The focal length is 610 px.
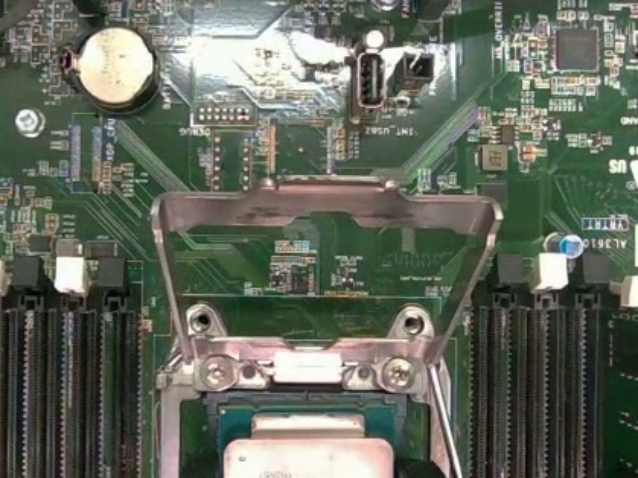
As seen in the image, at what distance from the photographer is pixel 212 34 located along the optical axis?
16.2cm

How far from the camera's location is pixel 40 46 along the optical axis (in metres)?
0.158

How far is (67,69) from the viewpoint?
5.93 inches

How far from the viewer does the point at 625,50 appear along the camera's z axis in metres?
0.170

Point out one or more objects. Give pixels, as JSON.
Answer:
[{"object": "load plate", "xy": [322, 200]}]

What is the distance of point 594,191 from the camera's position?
0.168 metres

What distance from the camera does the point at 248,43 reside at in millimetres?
162

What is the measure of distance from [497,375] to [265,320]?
6.2 centimetres

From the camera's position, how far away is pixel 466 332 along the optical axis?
163mm

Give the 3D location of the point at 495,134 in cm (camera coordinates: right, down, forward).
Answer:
(4.7, -2.8, 16.7)

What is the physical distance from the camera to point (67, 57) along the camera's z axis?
15.1 centimetres

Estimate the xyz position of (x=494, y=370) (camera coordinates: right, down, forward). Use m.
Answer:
(0.046, 0.035, 0.161)

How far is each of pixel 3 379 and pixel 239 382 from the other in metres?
0.062

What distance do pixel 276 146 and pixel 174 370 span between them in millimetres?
65
